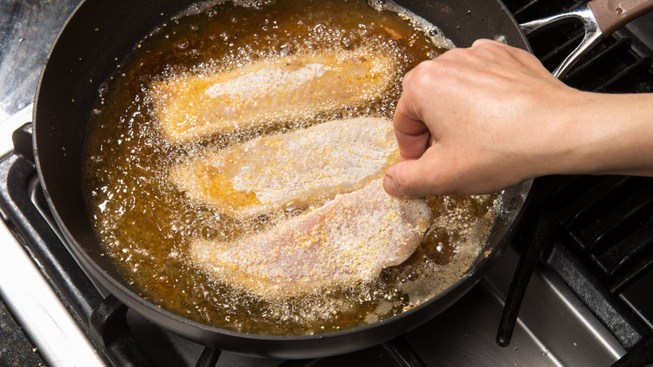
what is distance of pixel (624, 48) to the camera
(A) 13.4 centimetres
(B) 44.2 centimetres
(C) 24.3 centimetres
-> (B) 44.2 centimetres
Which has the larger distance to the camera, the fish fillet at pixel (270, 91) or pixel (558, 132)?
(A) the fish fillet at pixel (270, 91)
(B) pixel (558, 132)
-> (A) the fish fillet at pixel (270, 91)
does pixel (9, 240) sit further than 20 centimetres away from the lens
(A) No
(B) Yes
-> (B) Yes
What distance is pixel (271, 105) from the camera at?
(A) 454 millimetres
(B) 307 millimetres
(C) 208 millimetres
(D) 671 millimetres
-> (A) 454 millimetres
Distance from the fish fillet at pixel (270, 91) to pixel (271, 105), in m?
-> 0.008 metres
